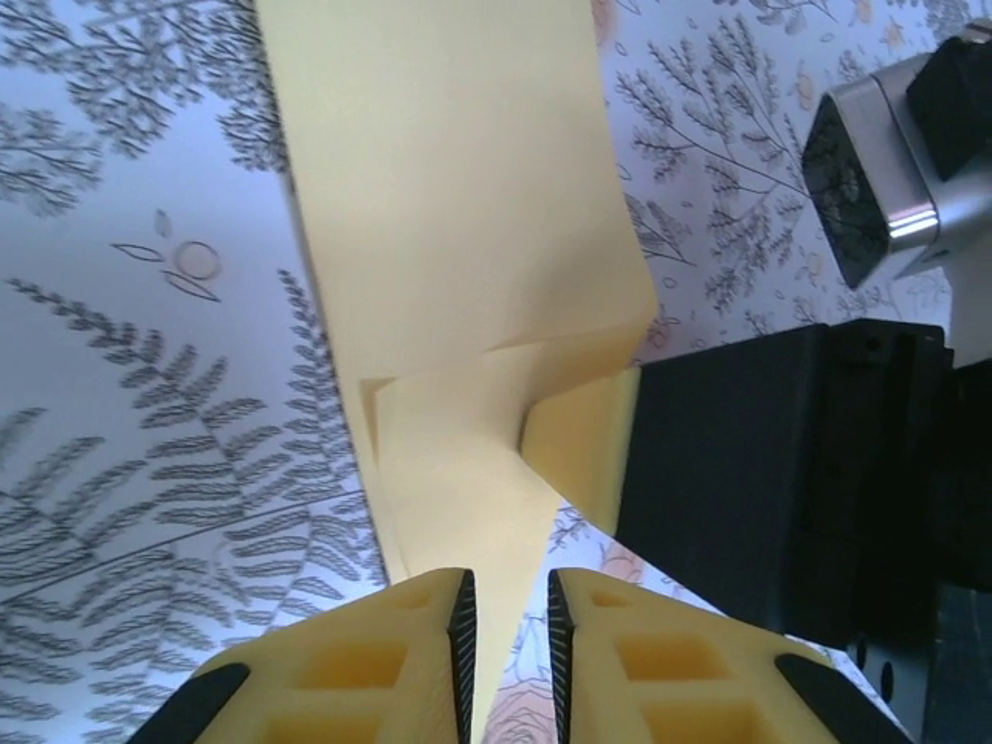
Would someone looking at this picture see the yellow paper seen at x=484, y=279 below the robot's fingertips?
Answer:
no
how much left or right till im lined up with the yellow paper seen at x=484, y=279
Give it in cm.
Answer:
left by 0.6
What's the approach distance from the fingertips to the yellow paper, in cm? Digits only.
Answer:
7.6
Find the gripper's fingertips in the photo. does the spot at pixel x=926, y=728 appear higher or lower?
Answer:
lower
